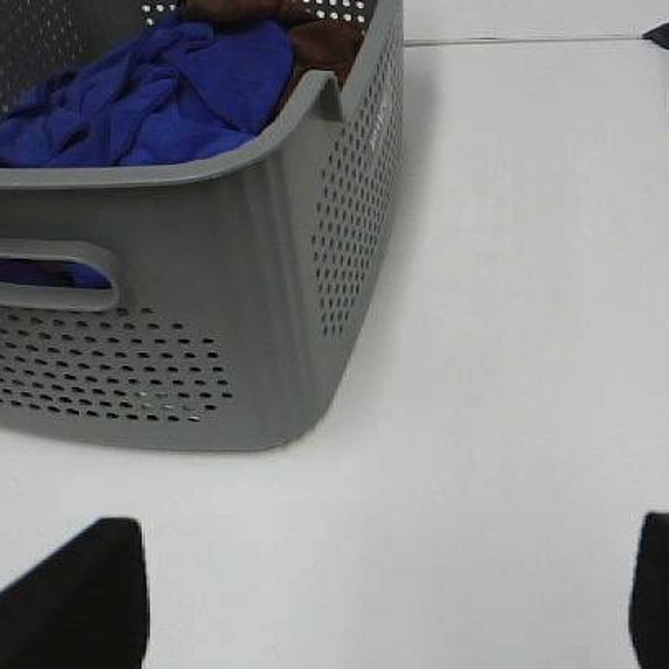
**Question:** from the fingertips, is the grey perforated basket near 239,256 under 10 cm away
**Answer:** No.

